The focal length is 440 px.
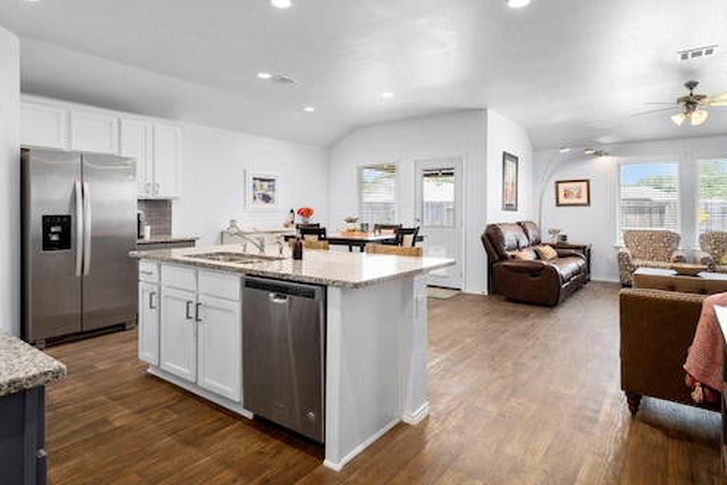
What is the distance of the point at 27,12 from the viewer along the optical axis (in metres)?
3.05

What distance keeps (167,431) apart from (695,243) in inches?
315

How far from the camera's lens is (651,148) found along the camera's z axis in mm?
7464

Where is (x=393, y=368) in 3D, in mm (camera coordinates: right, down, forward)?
(167, 715, 2574)

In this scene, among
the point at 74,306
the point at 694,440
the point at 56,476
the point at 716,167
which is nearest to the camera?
the point at 56,476

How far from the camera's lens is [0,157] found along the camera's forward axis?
3423mm

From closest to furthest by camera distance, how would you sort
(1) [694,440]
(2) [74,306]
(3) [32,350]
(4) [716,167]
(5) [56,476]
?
(3) [32,350]
(5) [56,476]
(1) [694,440]
(2) [74,306]
(4) [716,167]

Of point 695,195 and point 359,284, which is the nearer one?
point 359,284

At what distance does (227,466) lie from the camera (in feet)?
7.11

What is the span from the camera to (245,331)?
2.53 meters

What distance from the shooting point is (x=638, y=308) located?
2646 mm

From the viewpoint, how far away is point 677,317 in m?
2.53

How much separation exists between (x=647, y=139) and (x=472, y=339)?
555 cm

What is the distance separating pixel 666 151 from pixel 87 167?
27.3 ft

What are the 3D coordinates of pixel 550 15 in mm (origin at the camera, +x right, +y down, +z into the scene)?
(1364, -1669, 3171)

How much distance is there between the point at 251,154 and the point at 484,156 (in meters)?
3.56

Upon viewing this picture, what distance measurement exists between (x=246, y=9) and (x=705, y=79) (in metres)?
4.80

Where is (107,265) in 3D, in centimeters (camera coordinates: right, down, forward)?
(-253, 22, 428)

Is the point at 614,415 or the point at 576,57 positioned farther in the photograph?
the point at 576,57

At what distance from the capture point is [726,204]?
7.02 m

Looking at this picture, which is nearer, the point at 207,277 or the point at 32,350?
the point at 32,350

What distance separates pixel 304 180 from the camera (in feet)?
25.4

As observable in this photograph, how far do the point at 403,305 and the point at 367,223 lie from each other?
484 centimetres
